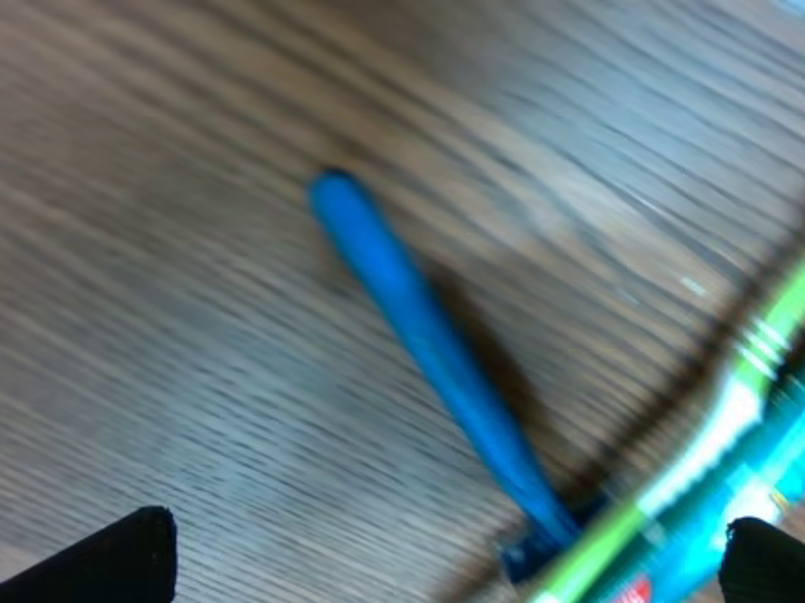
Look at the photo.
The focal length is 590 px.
To line the gripper up with the blue handle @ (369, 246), it needs to move 17 mm to the left.
Along where the gripper points, the separation between its tips and the blue handle is 46 mm.
From the wrist cam's viewpoint, getting the tool on the blue handle means going up.
